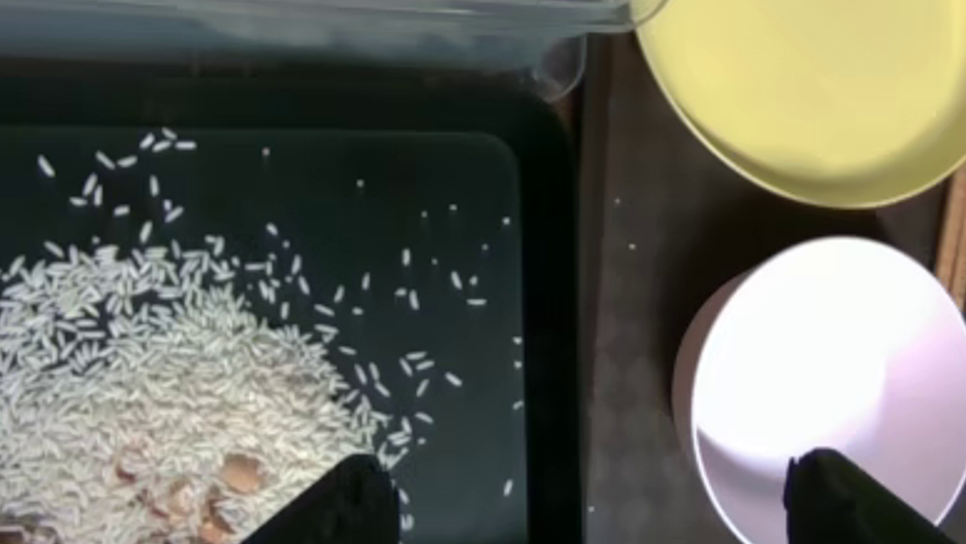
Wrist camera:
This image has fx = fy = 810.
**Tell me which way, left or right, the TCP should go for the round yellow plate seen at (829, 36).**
Right, judging by the image.

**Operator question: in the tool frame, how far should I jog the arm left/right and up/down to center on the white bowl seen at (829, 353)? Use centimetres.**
Aligning the claw with the white bowl seen at (829, 353) in the gripper frame takes 10.3cm to the right and 13.0cm down.

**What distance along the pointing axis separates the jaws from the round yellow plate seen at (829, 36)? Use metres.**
0.275m ahead.

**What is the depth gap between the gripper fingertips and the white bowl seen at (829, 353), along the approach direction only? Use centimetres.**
Around 20.5cm to go.

